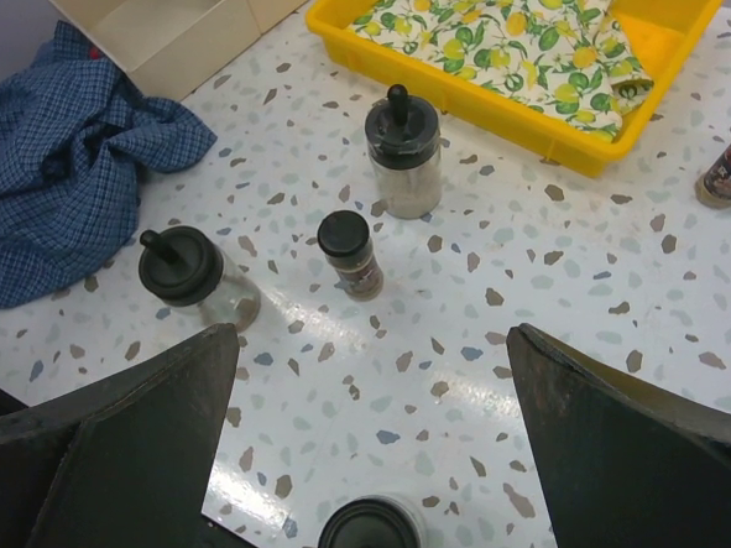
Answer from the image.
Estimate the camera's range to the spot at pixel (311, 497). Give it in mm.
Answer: Depth: 402 millimetres.
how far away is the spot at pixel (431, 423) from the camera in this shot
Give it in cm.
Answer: Somewhere near 41.1 centimetres.
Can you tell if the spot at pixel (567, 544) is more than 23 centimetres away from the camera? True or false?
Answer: False.
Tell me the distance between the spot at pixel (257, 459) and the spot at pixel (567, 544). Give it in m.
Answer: About 0.361 metres, straight-line.
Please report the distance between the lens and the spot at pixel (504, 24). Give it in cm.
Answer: Close to 50.5 centimetres.
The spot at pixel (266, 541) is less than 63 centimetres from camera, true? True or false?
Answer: True.
